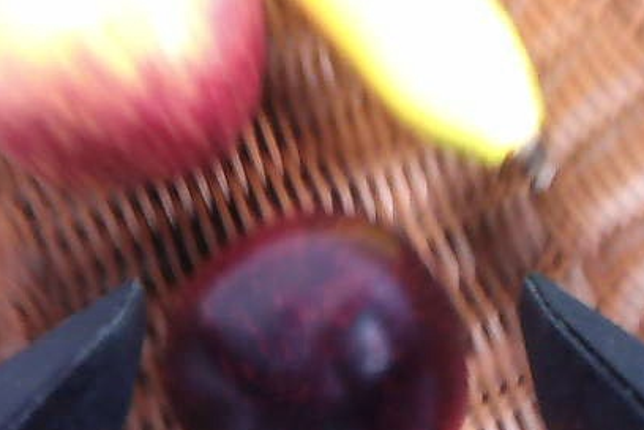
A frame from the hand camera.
(1) To bring the wicker basket at (638, 218) to the plum at (321, 361), should the robot move it toward the left or the right side of the image?
Solution: left
(2) Looking at the picture, is the plum at (321, 361) down or up from the wicker basket at (638, 218)? Just say which.
Solution: down
